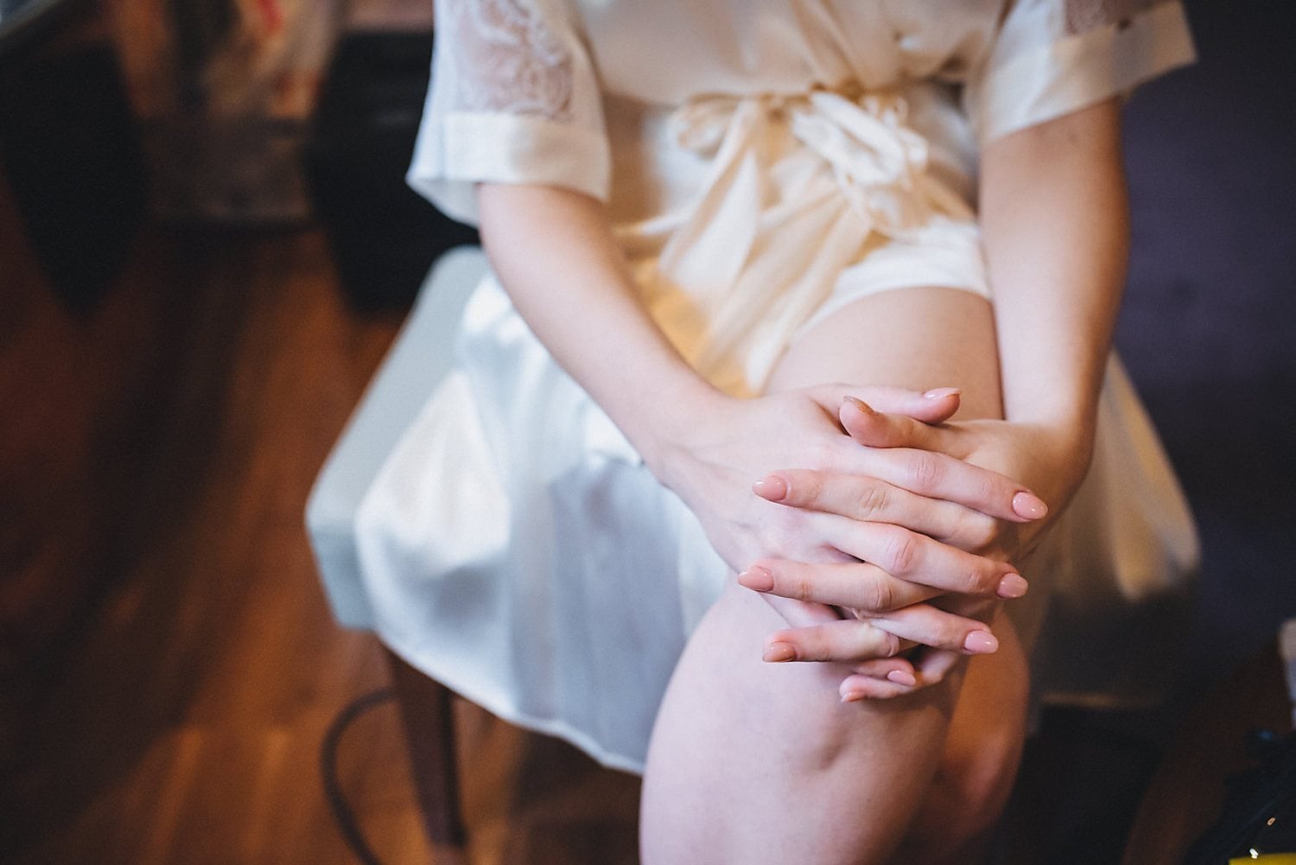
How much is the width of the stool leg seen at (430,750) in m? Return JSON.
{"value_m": 0.037}
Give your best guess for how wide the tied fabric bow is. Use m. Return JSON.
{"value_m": 0.153}
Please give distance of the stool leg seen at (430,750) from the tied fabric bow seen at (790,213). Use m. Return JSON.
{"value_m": 0.531}
